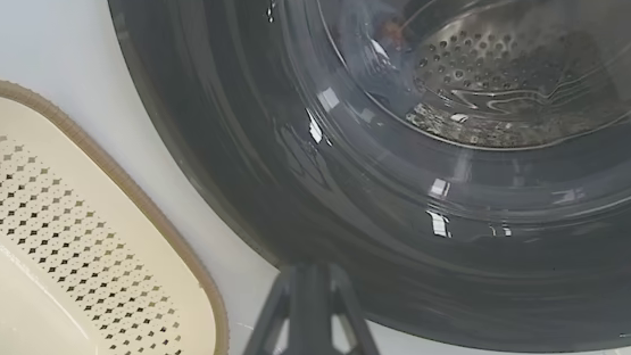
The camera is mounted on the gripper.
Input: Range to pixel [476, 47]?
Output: 350 mm
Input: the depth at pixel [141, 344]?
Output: 510 mm
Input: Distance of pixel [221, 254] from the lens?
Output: 476 mm
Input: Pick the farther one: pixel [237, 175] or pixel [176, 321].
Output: pixel [176, 321]
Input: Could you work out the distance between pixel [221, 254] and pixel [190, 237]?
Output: 30 mm
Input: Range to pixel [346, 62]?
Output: 371 mm
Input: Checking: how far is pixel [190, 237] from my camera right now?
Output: 474 mm
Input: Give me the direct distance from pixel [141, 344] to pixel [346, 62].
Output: 322 mm
